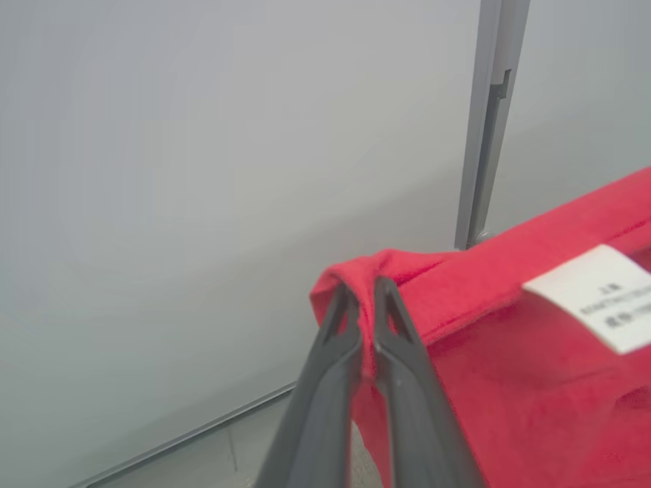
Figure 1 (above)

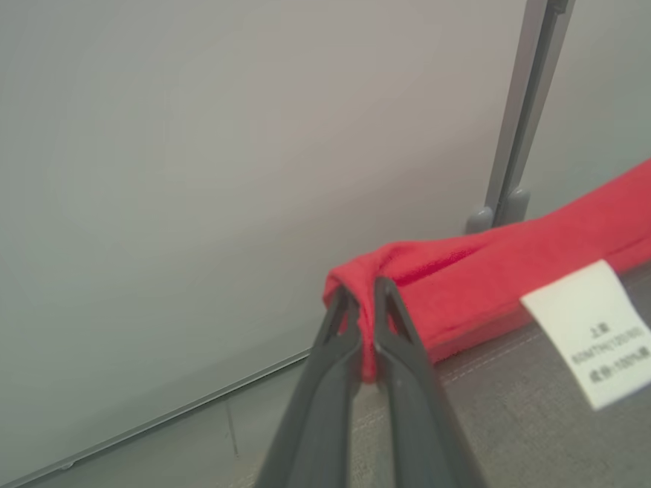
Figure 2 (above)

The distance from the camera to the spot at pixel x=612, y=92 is 413mm.
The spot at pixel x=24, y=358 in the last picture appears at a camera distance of 398mm.
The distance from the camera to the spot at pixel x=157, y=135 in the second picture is 289mm.
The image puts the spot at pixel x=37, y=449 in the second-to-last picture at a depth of 515mm.
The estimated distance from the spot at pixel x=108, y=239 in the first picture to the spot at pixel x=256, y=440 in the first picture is 363mm.
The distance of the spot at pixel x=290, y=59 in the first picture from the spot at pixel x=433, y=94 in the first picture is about 158mm.
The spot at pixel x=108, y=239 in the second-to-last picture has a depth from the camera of 369mm.
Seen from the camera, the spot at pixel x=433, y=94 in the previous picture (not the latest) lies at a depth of 381mm.
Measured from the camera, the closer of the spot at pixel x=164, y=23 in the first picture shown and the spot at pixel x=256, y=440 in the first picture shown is the spot at pixel x=164, y=23 in the first picture shown.
